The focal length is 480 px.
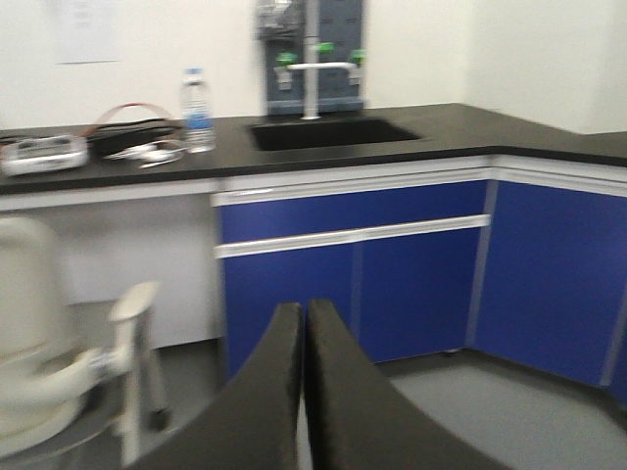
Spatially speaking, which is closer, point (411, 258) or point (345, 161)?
point (345, 161)

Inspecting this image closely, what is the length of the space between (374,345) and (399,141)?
2.065 feet

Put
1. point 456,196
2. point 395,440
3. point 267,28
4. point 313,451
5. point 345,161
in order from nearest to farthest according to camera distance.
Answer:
point 395,440 < point 313,451 < point 345,161 < point 456,196 < point 267,28

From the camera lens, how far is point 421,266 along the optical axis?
142.9 cm

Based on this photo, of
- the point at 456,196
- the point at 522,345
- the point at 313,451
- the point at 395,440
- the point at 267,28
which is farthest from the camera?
the point at 267,28

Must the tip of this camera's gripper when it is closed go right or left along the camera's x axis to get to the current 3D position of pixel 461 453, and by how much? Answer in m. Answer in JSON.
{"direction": "right", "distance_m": 0.019}

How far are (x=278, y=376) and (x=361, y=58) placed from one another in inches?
72.68

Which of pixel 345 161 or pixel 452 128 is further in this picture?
pixel 452 128

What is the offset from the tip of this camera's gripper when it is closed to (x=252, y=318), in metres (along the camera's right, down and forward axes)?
(-0.141, 0.271, 1.255)

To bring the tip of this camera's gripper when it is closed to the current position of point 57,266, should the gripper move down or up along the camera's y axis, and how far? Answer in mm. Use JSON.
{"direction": "down", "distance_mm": 53}

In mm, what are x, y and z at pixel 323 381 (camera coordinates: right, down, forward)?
(4, 28, 82)

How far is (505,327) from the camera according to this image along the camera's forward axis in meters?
1.493

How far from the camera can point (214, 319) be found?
1765mm

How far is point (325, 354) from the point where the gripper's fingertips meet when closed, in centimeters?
3.2

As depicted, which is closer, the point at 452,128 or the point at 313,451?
the point at 313,451

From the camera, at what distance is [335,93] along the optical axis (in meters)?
1.833

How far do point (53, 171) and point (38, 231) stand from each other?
53.1 centimetres

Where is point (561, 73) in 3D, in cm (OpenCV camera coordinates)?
(79.2, -42.5, 148.2)

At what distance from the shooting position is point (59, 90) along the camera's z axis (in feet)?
5.649

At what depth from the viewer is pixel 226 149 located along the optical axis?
1.368m

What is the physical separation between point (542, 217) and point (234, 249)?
2.754 feet

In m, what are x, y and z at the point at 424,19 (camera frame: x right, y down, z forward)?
(0.479, -0.756, 1.891)

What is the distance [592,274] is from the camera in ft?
4.254

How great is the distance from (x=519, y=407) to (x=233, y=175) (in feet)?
3.565

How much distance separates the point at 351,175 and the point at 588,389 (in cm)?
101.8

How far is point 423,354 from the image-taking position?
1.680m

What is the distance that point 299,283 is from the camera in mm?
1366
